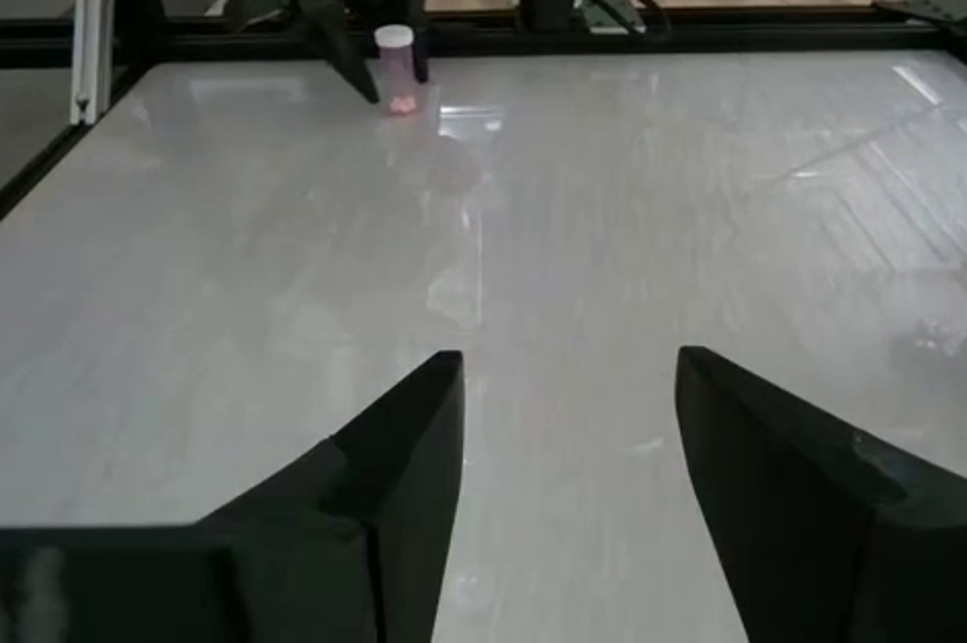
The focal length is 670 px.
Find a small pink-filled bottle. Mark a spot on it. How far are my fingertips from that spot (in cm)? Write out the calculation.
Where the fingertips would meet: at (585, 385), depth ≈ 10.9 cm
Small pink-filled bottle: at (394, 37), depth ≈ 48.1 cm
Ahead = object depth - fingertip depth = 48.1 - 10.9 = 37.2 cm
Right of the fingertips ≈ -10.1 cm
Down from the fingertips ≈ -18.6 cm
Straight-line distance = sqrt(ahead^2 + right^2 + down^2) = sqrt(37.2^2 + (-10.1)^2 + (-18.6)^2) = 42.8 cm
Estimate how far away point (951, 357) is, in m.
0.32
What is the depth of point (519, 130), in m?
0.49
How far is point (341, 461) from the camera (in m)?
0.07
